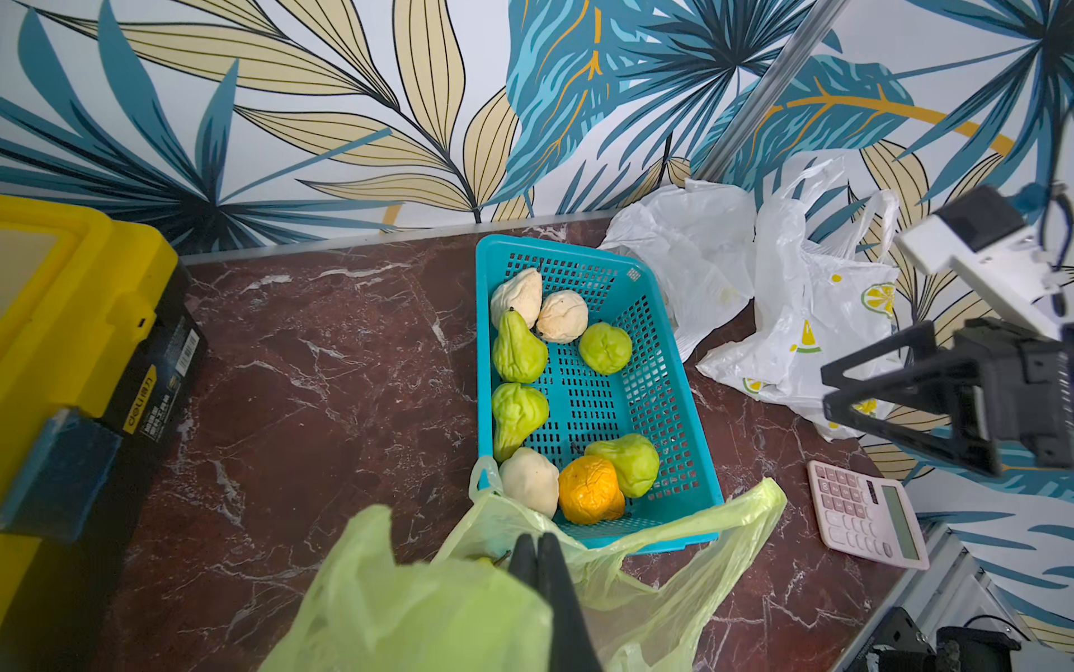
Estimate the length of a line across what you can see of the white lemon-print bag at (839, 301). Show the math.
True span ≈ 20.9 cm
Edge pixels: (755, 268), (892, 323)
Span in the image = sqrt((892 - 755)^2 + (323 - 268)^2) = 148 px
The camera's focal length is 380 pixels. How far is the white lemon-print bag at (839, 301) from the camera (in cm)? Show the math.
Depth = focal length * true span / span in the image = 380 * 20.9 / 148 = 53.7 cm
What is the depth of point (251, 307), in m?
0.455
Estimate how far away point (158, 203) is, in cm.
42.0
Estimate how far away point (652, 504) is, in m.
0.468
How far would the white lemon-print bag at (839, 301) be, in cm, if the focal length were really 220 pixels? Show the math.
Depth = focal length * true span / span in the image = 220 * 20.9 / 148 = 31.1 cm
